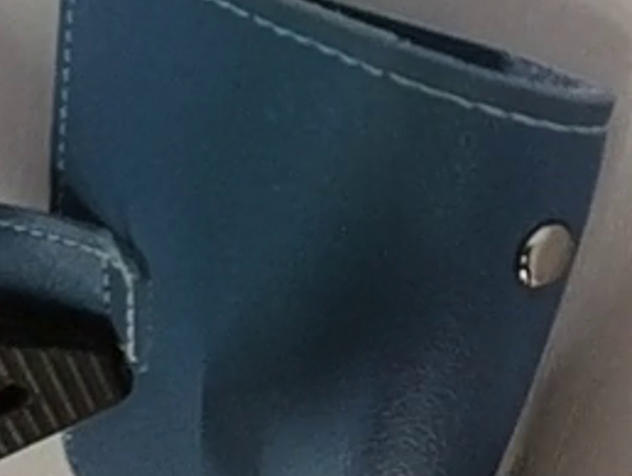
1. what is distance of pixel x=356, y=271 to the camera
It's roughly 8.4cm from the lens.
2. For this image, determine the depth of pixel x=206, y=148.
9.7cm from the camera.
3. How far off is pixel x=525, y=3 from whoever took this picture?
It's roughly 8.8cm from the lens.
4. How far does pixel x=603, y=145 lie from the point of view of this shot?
7.9cm.
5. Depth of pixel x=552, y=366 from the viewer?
Depth: 9.4cm.
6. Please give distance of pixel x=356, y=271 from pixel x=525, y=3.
That's roughly 3.4cm.
